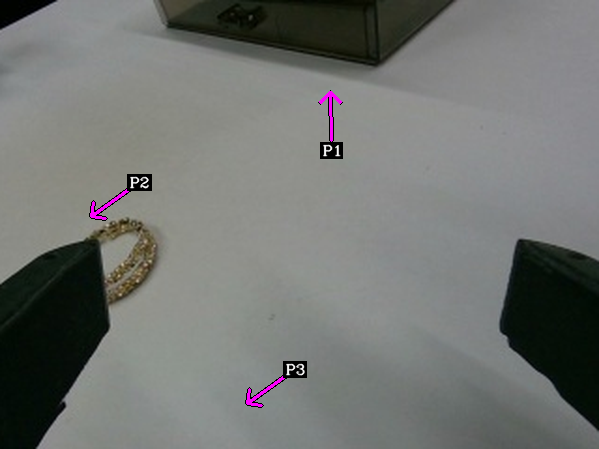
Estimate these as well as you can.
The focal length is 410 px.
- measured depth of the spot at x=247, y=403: 127 mm
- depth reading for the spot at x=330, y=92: 237 mm
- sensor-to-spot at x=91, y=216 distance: 206 mm
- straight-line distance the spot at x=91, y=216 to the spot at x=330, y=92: 150 mm
